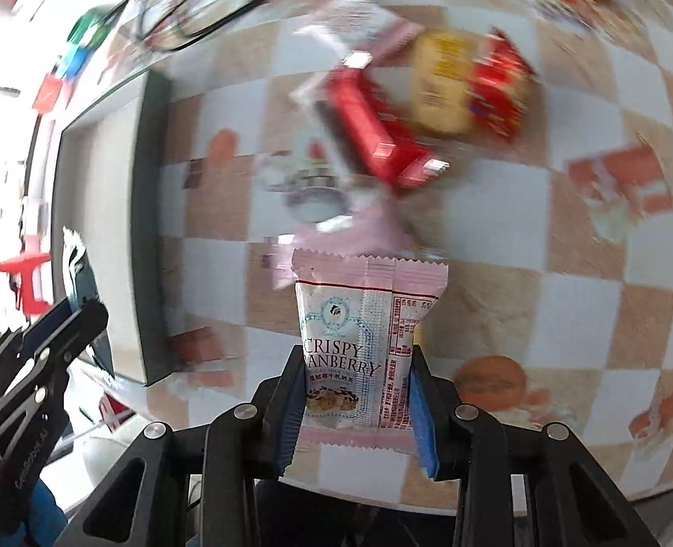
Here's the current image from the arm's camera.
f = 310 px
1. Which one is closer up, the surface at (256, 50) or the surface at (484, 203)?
surface at (484, 203)
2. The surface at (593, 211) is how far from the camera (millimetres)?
152
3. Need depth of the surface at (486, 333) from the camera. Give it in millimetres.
182
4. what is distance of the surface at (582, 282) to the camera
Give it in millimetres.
158
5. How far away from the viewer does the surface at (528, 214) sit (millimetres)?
168
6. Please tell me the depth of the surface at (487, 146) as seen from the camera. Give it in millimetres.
172
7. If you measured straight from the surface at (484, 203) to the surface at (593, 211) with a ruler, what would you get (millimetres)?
83
